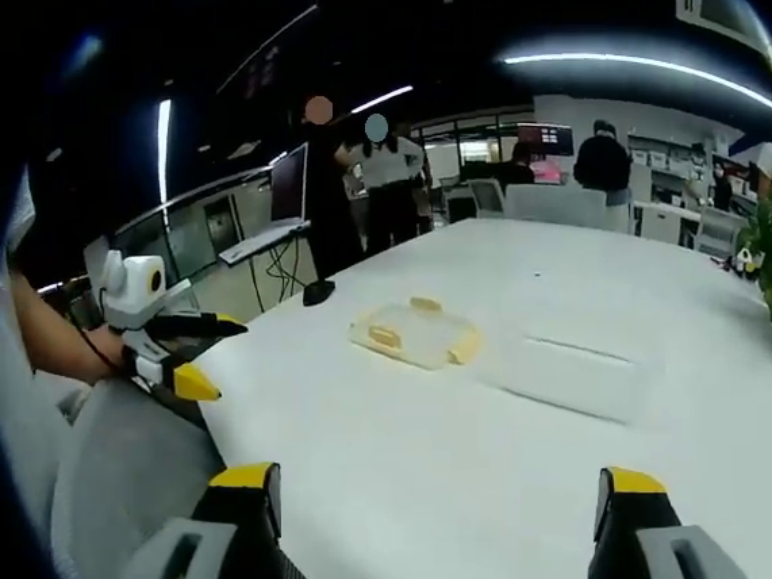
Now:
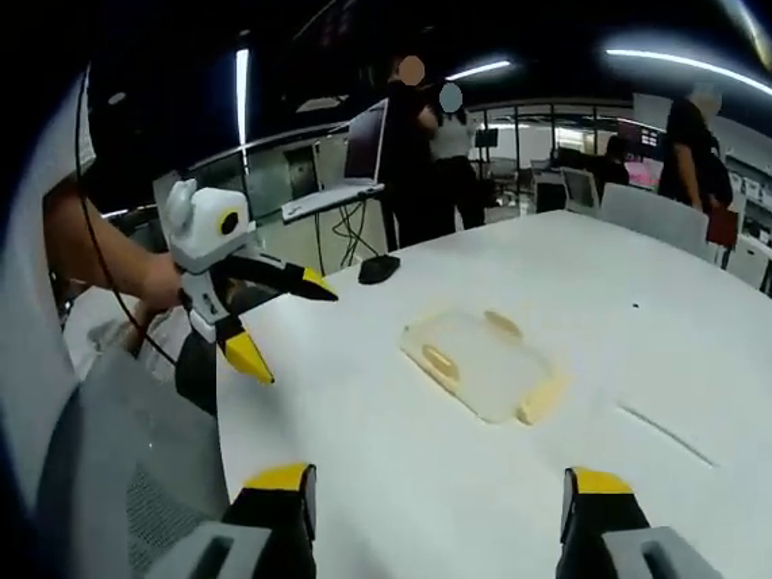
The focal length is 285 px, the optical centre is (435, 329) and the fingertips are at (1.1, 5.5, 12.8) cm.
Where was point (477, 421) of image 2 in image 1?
[420, 371]
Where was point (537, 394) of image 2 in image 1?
[464, 344]
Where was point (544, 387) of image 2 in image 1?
[469, 338]
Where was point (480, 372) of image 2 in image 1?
[417, 338]
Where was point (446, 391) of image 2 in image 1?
[392, 358]
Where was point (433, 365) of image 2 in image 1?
[378, 342]
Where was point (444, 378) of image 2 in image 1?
[388, 348]
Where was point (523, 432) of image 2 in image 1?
[458, 370]
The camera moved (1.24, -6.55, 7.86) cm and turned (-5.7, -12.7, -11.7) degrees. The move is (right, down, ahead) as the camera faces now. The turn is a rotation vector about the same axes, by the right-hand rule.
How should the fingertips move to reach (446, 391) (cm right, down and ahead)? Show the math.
Match in image 1: (392, 358)
Lens distortion: small
With the camera's turn undone = (392, 358) rotated by (5.7, 12.7, 11.7) degrees = (453, 327)
Shift in y = 327 - 391 = -64 px
Pixels from centre = 327 - 329 = -2 px
Depth = (focal length × move down - pixels from centre × move ahead) / shift = (285 × (-6.55) - (-2) × 7.86) / (-64) = (-1866.75 - (-15.72)) / (-64) = -1851.03 / (-64) = 28.9 cm
Right of the camera = (x - centre x) × depth / focal length = (446 - 435) × 28.9 / 285 = 1.1 cm
Down from the camera = (y - centre y) × depth / focal length = (391 - 329) × 28.9 / 285 = 6.3 cm
Offset = (right, down, depth) - fingertips = (1.1, 6.3, 28.9) - (1.1, 5.5, 12.8) = (0.0, 0.8, 16.1) cm
Would closing now pinch that exact spot? no
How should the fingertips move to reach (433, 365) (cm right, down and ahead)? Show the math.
Match in image 1: (378, 342)
Lens distortion: small
With the camera's turn undone = (378, 342) rotated by (5.7, 12.7, 11.7) degrees = (443, 308)
Shift in y = 308 - 365 = -57 px
Pixels from centre = 308 - 329 = -21 px
Depth = (focal length × move down - pixels from centre × move ahead) / shift = (285 × (-6.55) - (-21) × 7.86) / (-57) = (-1866.75 - (-165.06)) / (-57) = -1701.69 / (-57) = 29.9 cm
Right of the camera = (x - centre x) × depth / focal length = (433 - 435) × 29.9 / 285 = -0.2 cm
Down from the camera = (y - centre y) × depth / focal length = (365 - 329) × 29.9 / 285 = 3.8 cm
Offset = (right, down, depth) - fingertips = (-0.2, 3.8, 29.9) - (1.1, 5.5, 12.8) = (-1.3, -1.7, 17.1) cm
Would closing now pinch that exact spot? no
